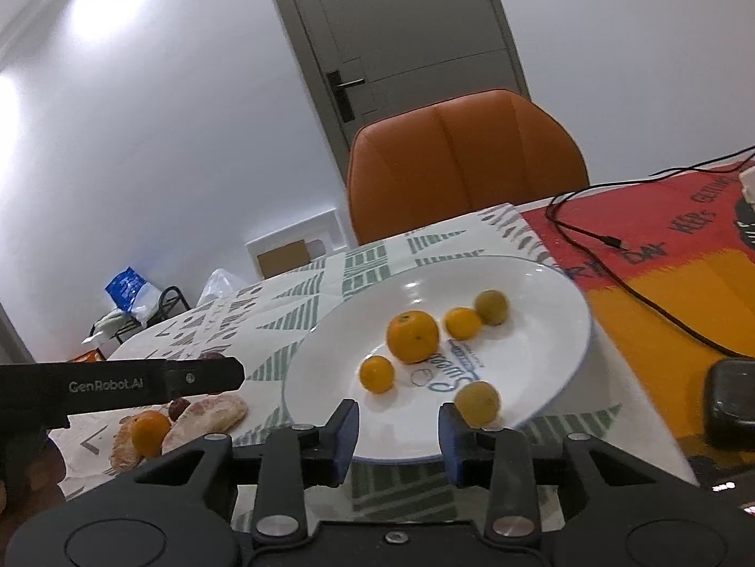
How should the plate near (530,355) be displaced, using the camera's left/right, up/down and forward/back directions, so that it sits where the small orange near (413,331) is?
left: 0.075 meters; up: 0.015 meters; forward: 0.027 meters

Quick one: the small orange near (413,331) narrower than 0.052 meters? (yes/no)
yes

